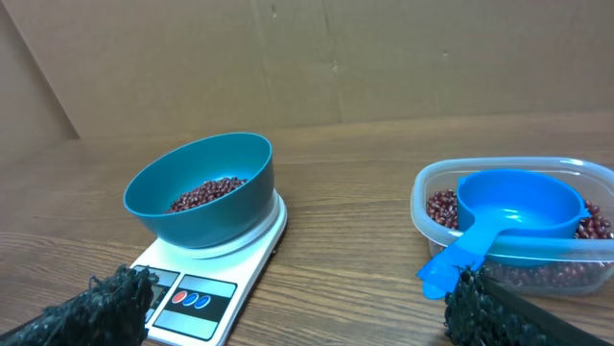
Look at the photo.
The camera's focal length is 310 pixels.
L/R offset to the small blue scoop - right by 20 centimetres
tool tip to the small blue scoop along axis - 18 centimetres
